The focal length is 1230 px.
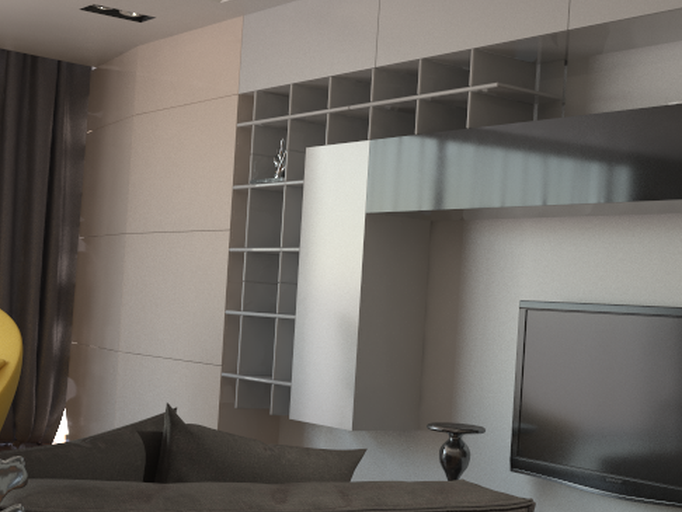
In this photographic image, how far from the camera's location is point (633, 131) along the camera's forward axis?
14.0 ft

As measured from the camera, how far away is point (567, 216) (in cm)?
499

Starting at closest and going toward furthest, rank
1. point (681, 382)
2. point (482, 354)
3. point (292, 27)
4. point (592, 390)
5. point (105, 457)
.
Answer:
1. point (105, 457)
2. point (681, 382)
3. point (592, 390)
4. point (482, 354)
5. point (292, 27)

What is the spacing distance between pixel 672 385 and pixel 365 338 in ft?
5.04

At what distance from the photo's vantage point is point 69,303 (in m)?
8.21

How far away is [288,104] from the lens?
6.35 m

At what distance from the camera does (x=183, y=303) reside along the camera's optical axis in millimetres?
6675

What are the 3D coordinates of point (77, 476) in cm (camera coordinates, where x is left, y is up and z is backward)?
(49, -41, -229)

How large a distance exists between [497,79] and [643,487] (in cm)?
173

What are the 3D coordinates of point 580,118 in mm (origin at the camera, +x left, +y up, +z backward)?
(-861, 492, -4461)

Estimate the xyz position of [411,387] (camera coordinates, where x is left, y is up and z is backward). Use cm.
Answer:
(-32, -60, -560)

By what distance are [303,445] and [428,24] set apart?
232 cm

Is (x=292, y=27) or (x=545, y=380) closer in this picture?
(x=545, y=380)

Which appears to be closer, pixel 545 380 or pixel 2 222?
pixel 545 380

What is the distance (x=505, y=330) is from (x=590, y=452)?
2.54 ft

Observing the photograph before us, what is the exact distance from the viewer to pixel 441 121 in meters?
5.27

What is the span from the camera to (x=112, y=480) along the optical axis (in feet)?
7.68

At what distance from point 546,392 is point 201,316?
230 centimetres

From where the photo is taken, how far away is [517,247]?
17.1ft

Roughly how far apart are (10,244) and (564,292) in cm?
417

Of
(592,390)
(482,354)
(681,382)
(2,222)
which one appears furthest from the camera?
(2,222)

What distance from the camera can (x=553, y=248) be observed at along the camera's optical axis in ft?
16.5

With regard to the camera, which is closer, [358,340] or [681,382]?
[681,382]
